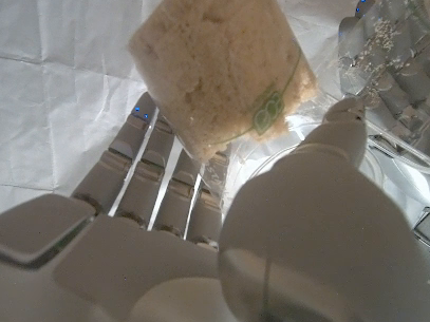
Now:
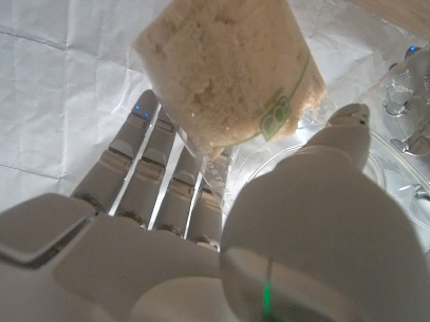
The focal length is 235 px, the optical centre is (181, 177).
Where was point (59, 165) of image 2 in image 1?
[51, 177]
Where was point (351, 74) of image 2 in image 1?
[325, 52]
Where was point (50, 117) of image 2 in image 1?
[35, 132]
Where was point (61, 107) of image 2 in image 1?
[45, 120]
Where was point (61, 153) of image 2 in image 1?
[51, 165]
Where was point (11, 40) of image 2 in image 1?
out of view
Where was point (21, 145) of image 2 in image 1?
[11, 162]
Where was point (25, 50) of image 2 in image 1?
[3, 69]
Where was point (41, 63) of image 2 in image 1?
[20, 80]
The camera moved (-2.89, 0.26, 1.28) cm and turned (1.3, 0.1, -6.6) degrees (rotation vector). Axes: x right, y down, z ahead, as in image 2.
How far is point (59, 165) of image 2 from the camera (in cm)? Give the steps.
Same point in image 1: (51, 177)
Lens distortion: small
Without the rotation = (51, 177) rotated by (-1.3, -0.1, 6.6) degrees = (51, 167)
Disparity in x = 51 - 59 = -8 px, too small to triangulate
Depth by eye ≈ 63.0 cm
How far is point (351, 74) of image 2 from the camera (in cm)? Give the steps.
Same point in image 1: (325, 52)
Lens distortion: small, but non-square pixels can throw off triangulation
Depth by eye ≈ 53.9 cm
